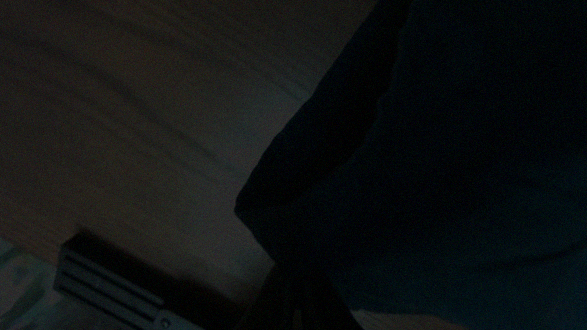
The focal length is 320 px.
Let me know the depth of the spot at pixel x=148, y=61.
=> Around 8.9 inches
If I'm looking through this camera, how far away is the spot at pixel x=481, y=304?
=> Around 8.6 inches
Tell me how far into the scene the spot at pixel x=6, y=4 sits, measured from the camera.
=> Around 9.2 inches
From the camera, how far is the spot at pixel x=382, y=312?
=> Around 9.3 inches
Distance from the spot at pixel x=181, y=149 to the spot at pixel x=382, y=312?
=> Around 7.6 inches
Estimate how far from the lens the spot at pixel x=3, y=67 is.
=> Around 9.9 inches
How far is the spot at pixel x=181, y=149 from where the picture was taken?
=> Around 9.7 inches
